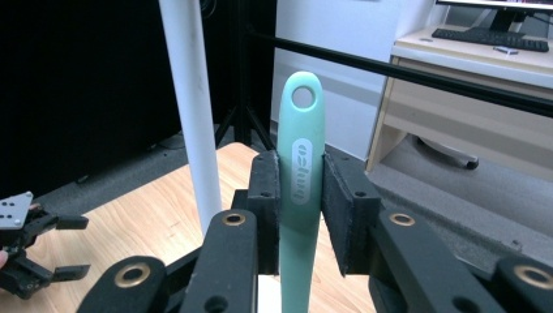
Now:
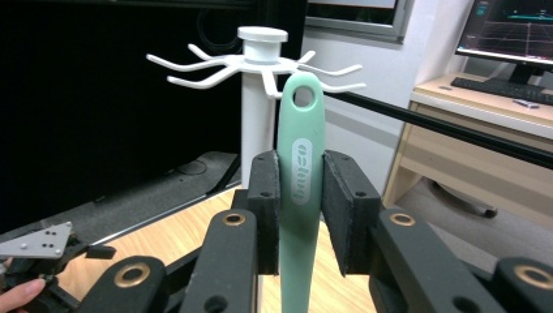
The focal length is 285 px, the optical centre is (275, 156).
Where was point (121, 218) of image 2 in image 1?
[107, 196]
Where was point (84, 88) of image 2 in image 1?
[45, 61]
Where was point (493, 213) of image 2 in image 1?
[475, 164]
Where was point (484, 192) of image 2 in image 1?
[465, 143]
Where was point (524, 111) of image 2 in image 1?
[505, 58]
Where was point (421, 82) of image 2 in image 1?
[402, 36]
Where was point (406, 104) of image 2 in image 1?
[387, 59]
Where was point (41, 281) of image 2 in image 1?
[3, 253]
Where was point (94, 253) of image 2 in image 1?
[66, 224]
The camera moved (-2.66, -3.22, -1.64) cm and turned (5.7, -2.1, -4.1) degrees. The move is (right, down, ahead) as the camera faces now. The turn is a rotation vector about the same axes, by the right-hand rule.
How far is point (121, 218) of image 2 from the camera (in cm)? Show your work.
In image 1: (107, 196)
Lens distortion: small
With the camera's turn undone = (107, 196) rotated by (-5.7, 2.1, 4.1) degrees = (115, 212)
Parallax in x = 115 - 121 = -6 px, too small to triangulate
Depth ≈ 142.0 cm
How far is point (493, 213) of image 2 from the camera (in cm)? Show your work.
In image 1: (475, 164)
Lens distortion: small
With the camera's turn undone = (475, 164) rotated by (-5.7, 2.1, 4.1) degrees = (491, 208)
Parallax in y = 208 - 213 = -5 px, too small to triangulate
Depth ≈ 163.8 cm
